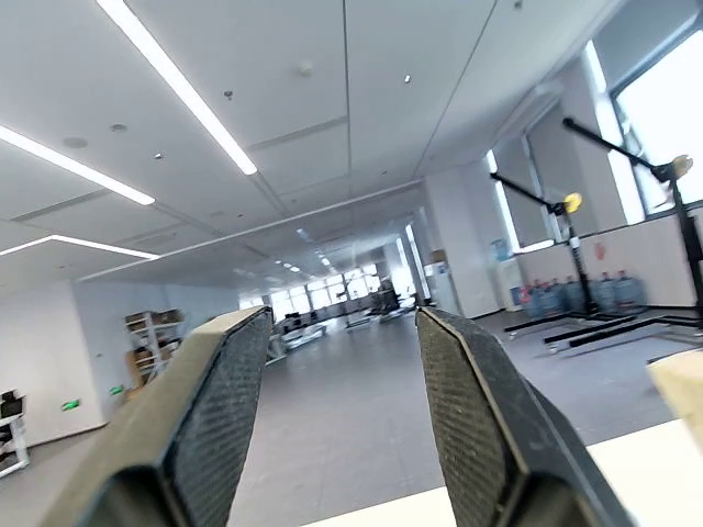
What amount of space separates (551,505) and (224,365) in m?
0.061

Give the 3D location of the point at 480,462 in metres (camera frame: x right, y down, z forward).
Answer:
(0.023, 0.031, 0.060)

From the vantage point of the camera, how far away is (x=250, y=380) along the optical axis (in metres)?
0.085

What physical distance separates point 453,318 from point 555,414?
1.17 inches

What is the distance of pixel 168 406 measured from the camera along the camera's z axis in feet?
0.187

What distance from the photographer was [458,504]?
0.071 meters

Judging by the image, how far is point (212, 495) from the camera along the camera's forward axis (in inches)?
2.51

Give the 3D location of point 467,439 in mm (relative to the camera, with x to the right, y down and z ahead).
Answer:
(23, 30, 66)

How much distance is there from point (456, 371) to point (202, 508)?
0.055m

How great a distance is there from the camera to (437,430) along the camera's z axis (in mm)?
83

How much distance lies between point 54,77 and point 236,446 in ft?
9.395

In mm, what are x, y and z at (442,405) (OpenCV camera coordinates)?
(22, 28, 79)

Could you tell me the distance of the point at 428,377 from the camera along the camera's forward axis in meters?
0.090

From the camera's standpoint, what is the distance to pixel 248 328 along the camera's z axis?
83 millimetres

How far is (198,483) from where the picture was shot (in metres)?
0.059

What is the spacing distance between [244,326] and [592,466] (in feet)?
0.233

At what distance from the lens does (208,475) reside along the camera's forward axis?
2.46 inches
